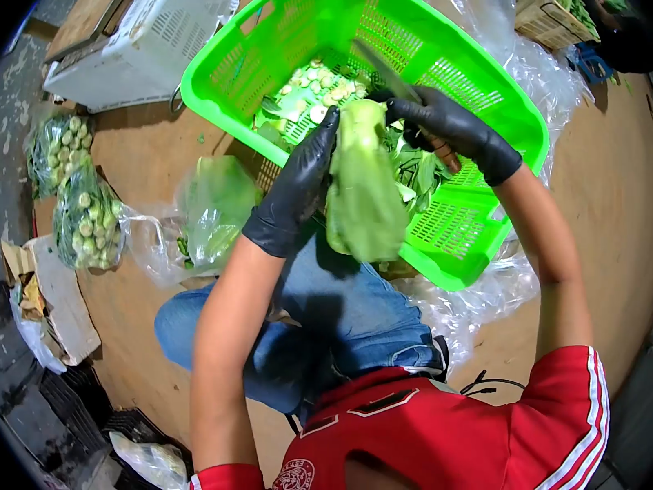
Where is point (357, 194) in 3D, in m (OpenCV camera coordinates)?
(0.030, -0.049, 0.239)

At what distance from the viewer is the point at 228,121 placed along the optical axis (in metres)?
0.346

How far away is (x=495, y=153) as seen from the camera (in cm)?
20.4

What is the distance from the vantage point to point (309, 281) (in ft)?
1.389

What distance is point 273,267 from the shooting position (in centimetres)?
26.1

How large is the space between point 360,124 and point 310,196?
9.6cm

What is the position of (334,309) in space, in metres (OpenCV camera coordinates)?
(0.013, 0.113, 0.433)

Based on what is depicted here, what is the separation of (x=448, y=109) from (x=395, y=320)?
14.46 inches

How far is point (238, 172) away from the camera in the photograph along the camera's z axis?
642 millimetres

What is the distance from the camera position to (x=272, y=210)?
23.1 centimetres

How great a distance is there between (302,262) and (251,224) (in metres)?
0.193

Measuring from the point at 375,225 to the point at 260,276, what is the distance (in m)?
0.125

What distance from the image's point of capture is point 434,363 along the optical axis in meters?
0.387

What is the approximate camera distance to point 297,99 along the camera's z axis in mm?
662

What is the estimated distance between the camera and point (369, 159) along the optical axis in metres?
0.241

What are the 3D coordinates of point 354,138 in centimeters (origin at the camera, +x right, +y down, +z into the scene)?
(2.8, -11.2, 24.6)

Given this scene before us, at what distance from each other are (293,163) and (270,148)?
15.6 centimetres

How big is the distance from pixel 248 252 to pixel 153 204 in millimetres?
701
